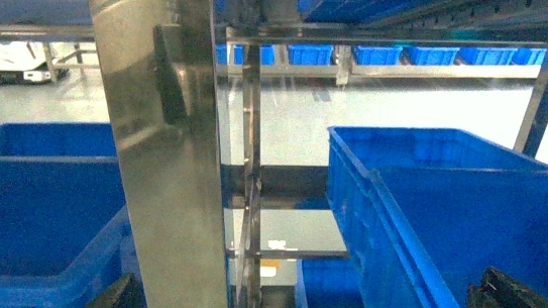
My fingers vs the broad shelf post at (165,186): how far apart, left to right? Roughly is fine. Looks like 5 centimeters left.
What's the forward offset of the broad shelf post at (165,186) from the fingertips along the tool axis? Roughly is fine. Estimated 5 centimeters.
